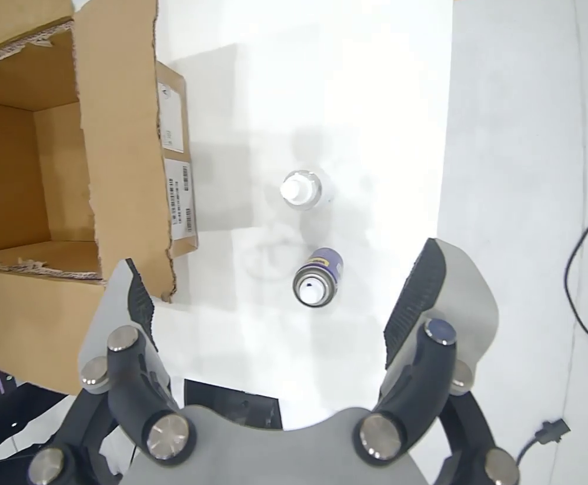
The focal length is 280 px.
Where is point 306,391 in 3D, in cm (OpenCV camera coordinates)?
(1.7, 21.8, 41.8)

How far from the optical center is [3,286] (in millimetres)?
299

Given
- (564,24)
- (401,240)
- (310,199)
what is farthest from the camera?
(564,24)

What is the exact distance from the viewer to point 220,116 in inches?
14.37

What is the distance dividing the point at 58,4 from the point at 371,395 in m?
0.542

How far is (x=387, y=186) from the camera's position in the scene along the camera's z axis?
1.081 ft

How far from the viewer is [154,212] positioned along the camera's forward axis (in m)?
0.189

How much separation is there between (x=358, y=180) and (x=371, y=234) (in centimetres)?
6.7

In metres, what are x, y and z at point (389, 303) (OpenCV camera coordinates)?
(0.118, 0.079, 0.359)

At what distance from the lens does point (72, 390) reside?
0.936ft

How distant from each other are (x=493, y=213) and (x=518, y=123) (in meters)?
0.254

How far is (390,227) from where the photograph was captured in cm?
33.9

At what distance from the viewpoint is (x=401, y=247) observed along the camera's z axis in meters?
0.340

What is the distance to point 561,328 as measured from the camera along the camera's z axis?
2.539 ft

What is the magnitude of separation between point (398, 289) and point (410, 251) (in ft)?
0.165

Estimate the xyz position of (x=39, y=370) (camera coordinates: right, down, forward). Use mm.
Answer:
(-278, 141, 298)

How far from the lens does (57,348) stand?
0.284m

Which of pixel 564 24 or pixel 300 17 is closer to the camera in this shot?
pixel 300 17

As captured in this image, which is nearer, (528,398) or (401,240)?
(401,240)

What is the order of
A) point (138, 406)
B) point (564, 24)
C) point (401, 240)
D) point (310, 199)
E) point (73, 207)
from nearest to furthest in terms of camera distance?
point (138, 406) → point (310, 199) → point (401, 240) → point (73, 207) → point (564, 24)

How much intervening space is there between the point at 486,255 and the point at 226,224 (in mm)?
763

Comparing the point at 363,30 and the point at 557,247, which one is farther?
the point at 557,247

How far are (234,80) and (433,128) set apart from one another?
0.817ft
